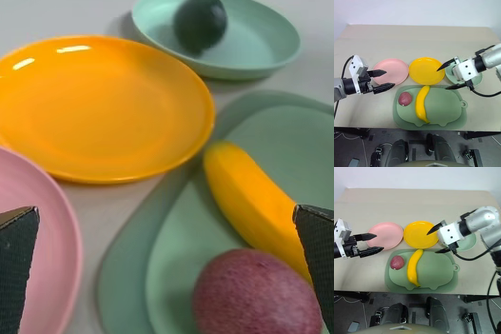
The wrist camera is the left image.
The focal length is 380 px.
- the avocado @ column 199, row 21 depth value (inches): 14.9
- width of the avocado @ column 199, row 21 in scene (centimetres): 5.7
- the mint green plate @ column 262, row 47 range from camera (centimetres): 43.0
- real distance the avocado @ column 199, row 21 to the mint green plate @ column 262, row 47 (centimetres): 9.7
